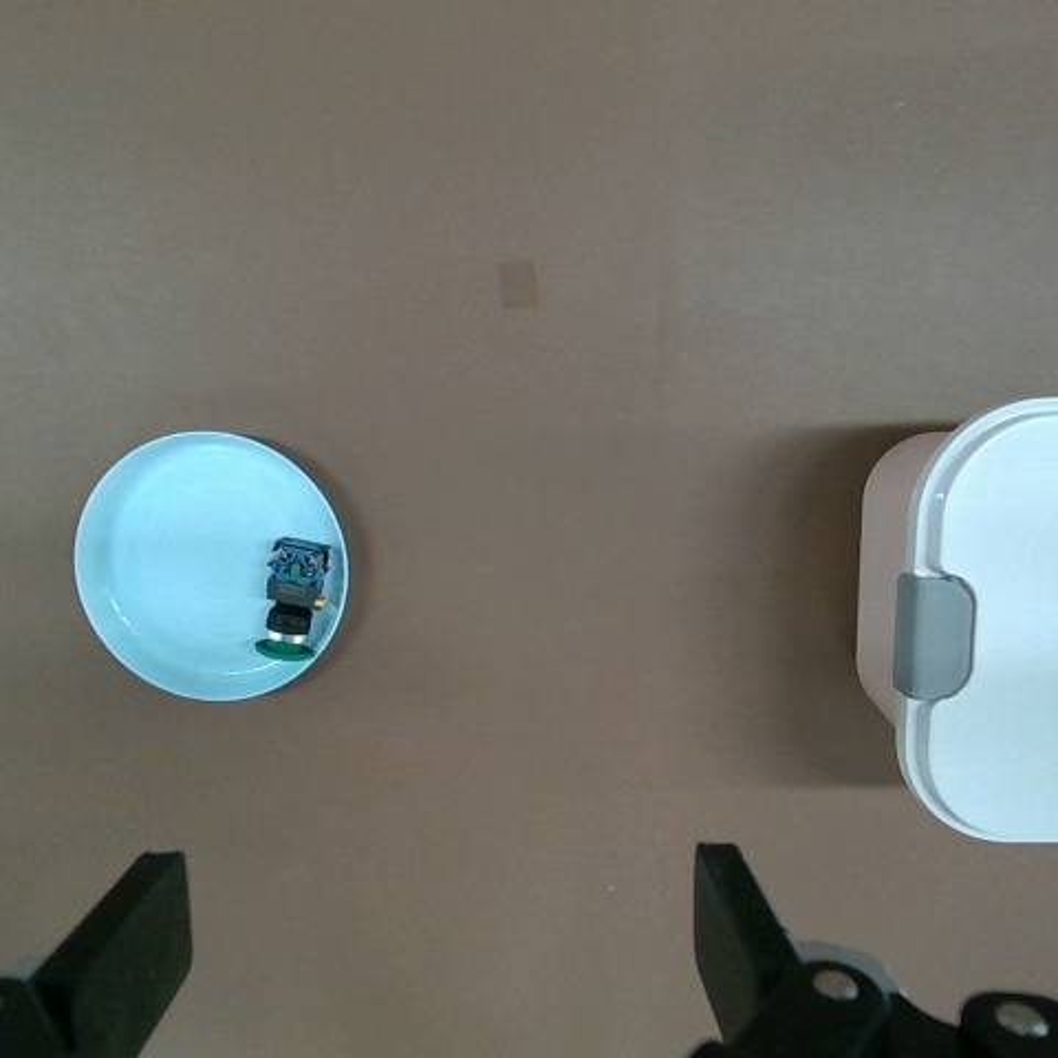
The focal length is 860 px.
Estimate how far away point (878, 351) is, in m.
0.553
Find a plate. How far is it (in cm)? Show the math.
Location: (181, 523)
Opposite edges: (76, 566), (344, 566)
Span in pixels = 344 - 76 = 268 px
True span ~ 18.1 cm
Depth = focal length * true span / span in pixels = 860 * 18.1 / 268 = 58.1 cm
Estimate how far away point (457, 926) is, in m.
0.626
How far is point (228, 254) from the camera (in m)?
0.551
